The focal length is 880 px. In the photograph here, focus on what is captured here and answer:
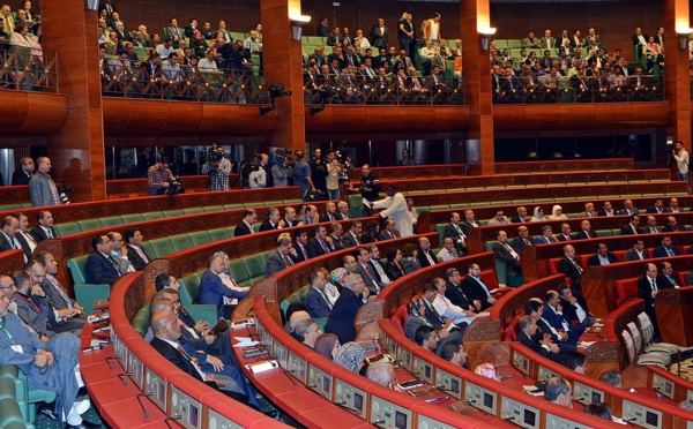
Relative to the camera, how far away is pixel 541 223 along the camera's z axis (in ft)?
37.6

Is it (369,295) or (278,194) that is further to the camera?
(278,194)

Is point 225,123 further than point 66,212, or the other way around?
point 225,123

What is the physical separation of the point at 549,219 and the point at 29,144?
22.6 feet

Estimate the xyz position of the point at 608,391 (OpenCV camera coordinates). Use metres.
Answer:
(1.36, 0.92, 4.57)

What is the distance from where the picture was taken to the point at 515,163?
15562 mm

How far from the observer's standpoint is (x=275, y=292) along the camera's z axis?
611 centimetres

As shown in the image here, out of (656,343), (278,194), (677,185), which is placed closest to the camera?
(656,343)

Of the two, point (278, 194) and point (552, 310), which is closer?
point (552, 310)

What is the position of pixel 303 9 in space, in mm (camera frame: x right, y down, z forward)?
(-845, -3999, 17219)

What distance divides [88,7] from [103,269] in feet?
14.1

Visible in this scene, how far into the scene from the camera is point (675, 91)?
16.1 metres

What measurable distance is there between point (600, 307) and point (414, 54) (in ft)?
23.8

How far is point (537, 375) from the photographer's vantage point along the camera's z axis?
17.6ft

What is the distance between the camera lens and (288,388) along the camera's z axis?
409cm

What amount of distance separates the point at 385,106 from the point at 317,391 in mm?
10871

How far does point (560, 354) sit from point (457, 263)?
9.83ft

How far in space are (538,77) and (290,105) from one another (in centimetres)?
514

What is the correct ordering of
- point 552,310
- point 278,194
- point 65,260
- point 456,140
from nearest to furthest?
point 65,260
point 552,310
point 278,194
point 456,140

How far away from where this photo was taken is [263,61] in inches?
520

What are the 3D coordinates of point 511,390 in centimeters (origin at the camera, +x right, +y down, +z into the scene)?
(72, 77, 384)

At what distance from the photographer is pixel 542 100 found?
15898 millimetres

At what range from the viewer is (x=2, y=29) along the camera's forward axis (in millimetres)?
9734
